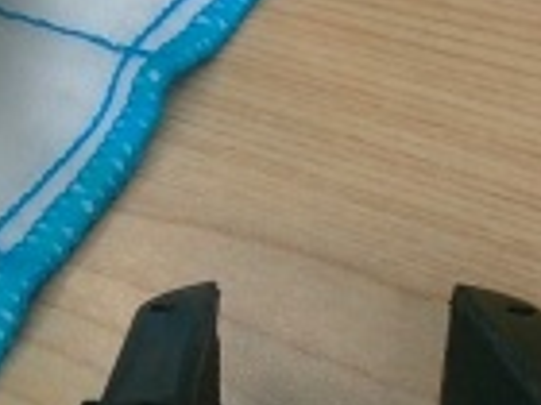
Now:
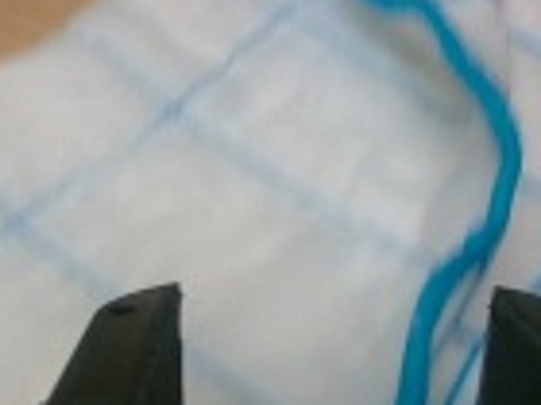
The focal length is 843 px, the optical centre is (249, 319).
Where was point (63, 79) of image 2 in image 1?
out of view
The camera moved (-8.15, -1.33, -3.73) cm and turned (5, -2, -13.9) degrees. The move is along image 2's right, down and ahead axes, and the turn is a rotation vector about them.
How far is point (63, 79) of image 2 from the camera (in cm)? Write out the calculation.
Match in image 1: out of view, so can't triangulate
Depth by eye ≈ 21.2 cm
